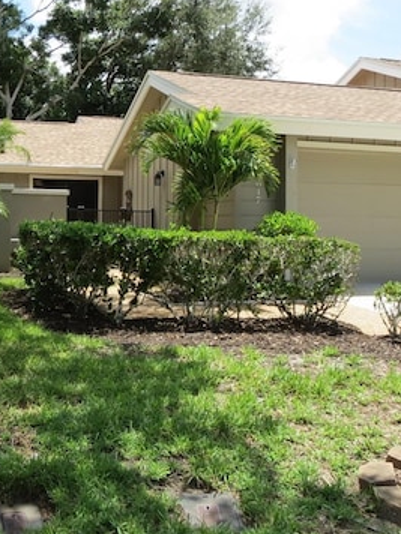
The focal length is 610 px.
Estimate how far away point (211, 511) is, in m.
2.822
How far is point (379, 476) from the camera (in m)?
3.082
